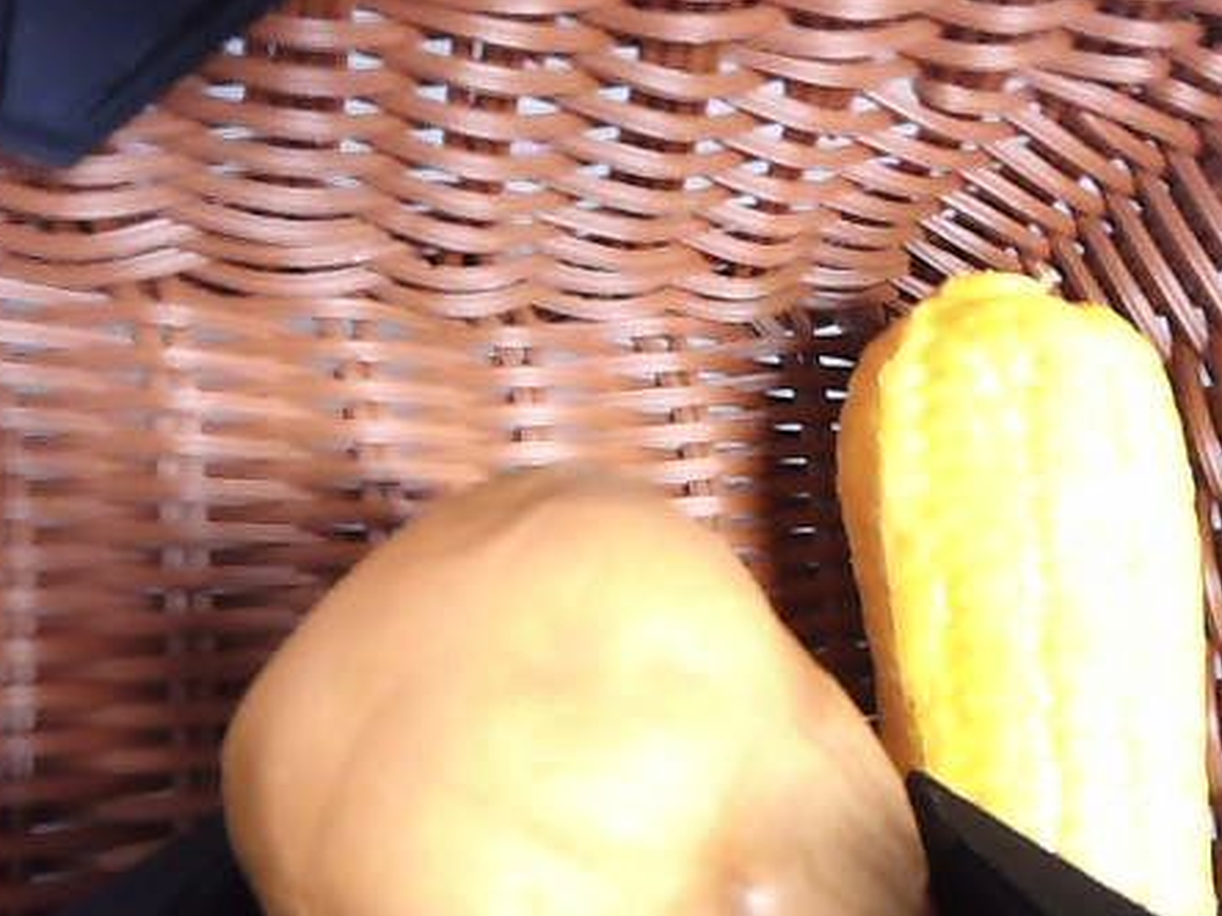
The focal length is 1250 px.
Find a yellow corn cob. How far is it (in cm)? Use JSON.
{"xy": [1046, 594], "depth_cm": 17.0}
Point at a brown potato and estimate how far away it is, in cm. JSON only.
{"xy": [591, 867], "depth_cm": 8.9}
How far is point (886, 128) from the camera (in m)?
0.178
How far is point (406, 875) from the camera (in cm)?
8.8
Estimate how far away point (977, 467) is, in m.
0.173
